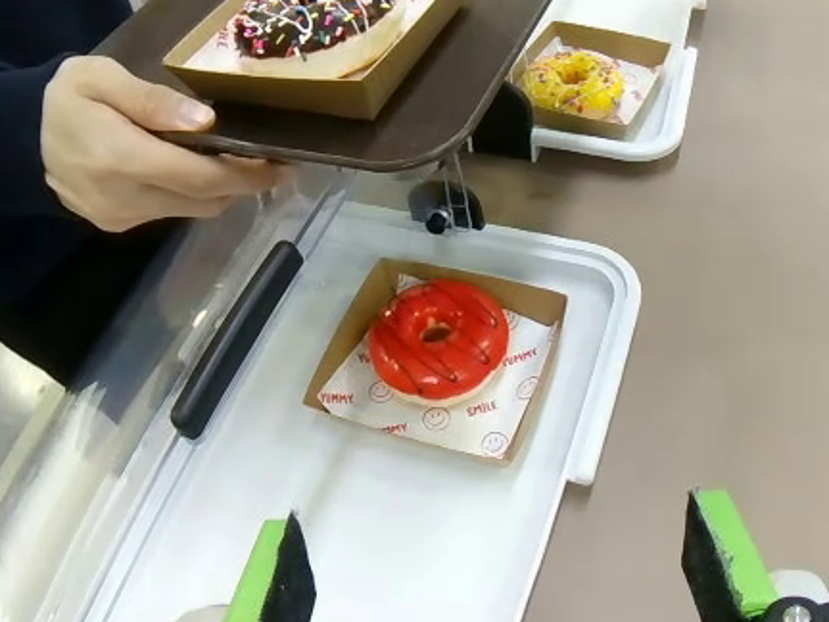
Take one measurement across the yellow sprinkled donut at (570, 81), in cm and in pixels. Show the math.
Physical size: about 9.3 cm
Edges: (526, 71), (622, 92)
Size in the image = sqrt((622 - 526)^2 + (92 - 71)^2) = 98 px
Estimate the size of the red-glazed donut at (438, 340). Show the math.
Physical size: about 9.2 cm
Edges: (396, 390), (483, 290)
Size in the image = sqrt((483 - 396)^2 + (390 - 290)^2) = 133 px
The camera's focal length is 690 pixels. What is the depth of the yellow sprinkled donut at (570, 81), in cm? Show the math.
Depth = focal length * physical size / size in the image = 690 * 9.3 / 98 = 65.5 cm
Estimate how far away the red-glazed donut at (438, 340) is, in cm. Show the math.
Depth = focal length * physical size / size in the image = 690 * 9.2 / 133 = 47.7 cm
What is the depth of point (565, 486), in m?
0.397
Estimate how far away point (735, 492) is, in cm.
40.8
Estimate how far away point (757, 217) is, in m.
0.543
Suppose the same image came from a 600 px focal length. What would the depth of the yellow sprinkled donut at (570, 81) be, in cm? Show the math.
Depth = focal length * physical size / size in the image = 600 * 9.3 / 98 = 56.9 cm
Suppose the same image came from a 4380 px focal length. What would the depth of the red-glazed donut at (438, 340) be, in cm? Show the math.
Depth = focal length * physical size / size in the image = 4380 * 9.2 / 133 = 303.0 cm
